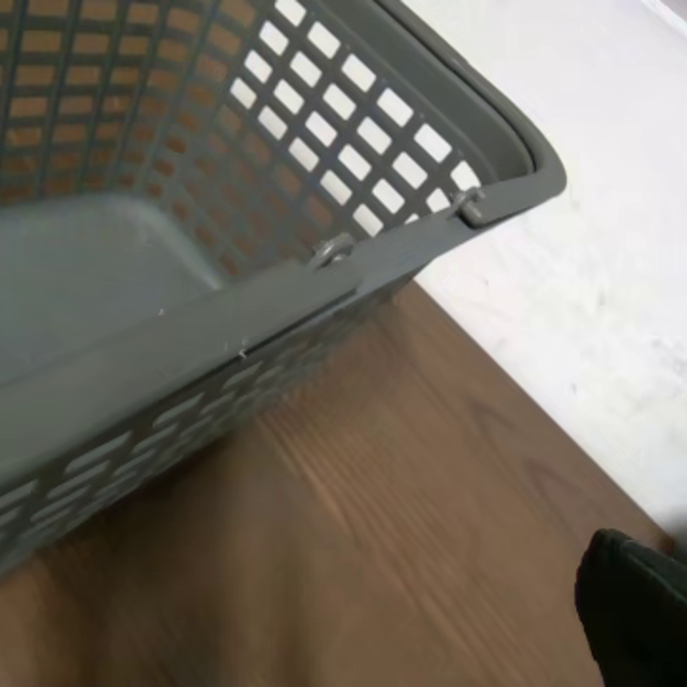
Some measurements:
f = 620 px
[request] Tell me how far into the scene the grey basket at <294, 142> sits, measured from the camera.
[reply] Estimated at 44.4 cm.
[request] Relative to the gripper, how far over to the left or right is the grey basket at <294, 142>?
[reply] About 1.1 cm to the right, I think.
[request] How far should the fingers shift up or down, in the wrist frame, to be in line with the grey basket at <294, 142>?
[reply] You need 0.7 cm up.
